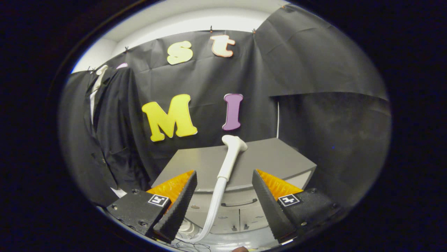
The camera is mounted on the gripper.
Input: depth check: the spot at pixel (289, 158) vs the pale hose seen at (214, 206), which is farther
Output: The spot at pixel (289, 158)
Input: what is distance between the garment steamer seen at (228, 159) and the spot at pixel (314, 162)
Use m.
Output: 0.492 meters
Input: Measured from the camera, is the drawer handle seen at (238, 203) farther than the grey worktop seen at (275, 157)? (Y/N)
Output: N
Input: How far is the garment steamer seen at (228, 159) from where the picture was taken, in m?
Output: 0.325 meters
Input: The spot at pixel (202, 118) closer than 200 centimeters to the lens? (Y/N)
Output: Y
